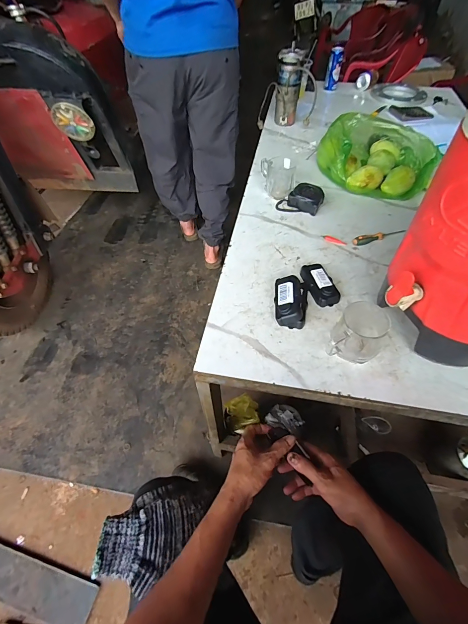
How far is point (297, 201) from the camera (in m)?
0.808
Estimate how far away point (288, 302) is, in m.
0.588
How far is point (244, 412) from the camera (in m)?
0.886
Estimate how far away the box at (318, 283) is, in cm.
64.7
